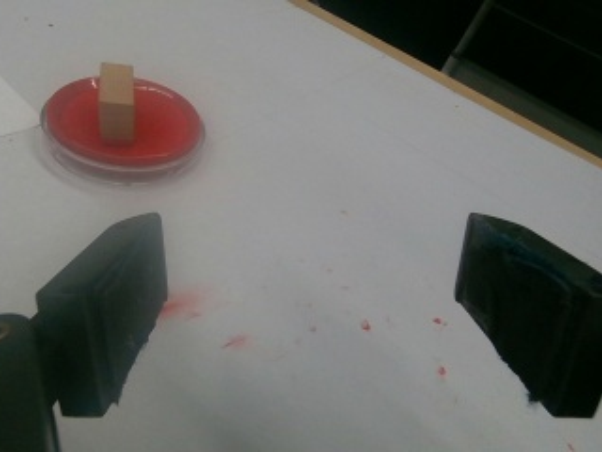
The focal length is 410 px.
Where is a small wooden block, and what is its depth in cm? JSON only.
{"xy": [115, 98], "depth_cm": 17.9}
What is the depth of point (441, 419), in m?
0.161
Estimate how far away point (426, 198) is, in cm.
26.5
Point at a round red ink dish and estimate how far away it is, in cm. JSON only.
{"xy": [166, 127], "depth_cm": 21.4}
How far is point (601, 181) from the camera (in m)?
0.363
